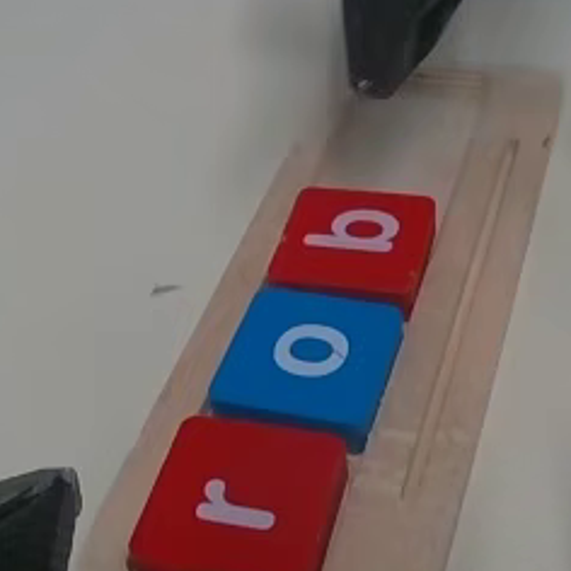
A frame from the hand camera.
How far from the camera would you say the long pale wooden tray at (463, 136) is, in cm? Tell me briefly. The camera is separated from the long pale wooden tray at (463, 136) by 23.1 cm.
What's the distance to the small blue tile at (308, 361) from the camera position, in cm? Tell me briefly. The camera is separated from the small blue tile at (308, 361) by 17.6 cm.
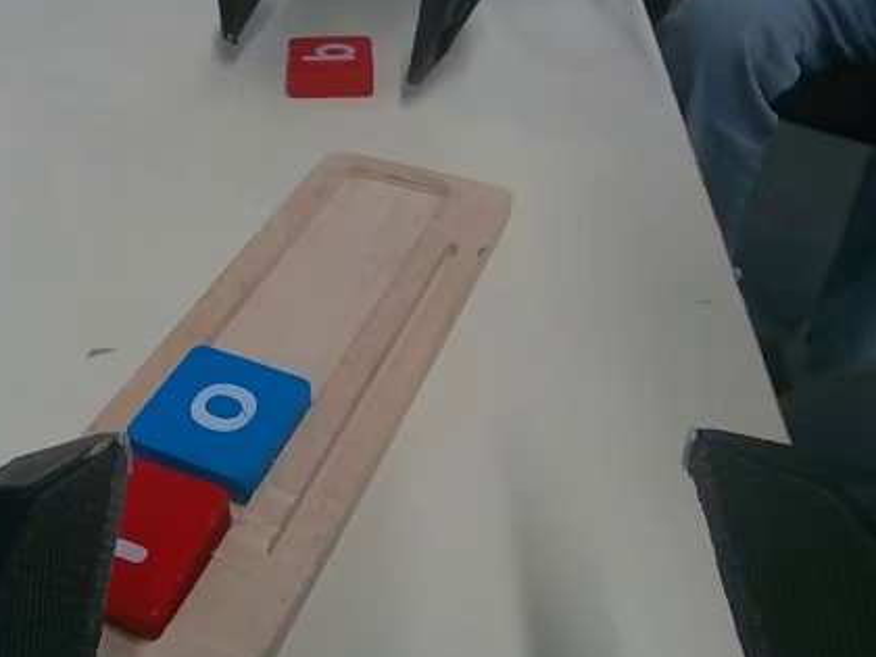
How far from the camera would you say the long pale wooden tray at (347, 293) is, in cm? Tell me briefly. The camera is separated from the long pale wooden tray at (347, 293) by 20.5 cm.
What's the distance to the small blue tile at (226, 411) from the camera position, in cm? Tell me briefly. The camera is separated from the small blue tile at (226, 411) by 16.2 cm.
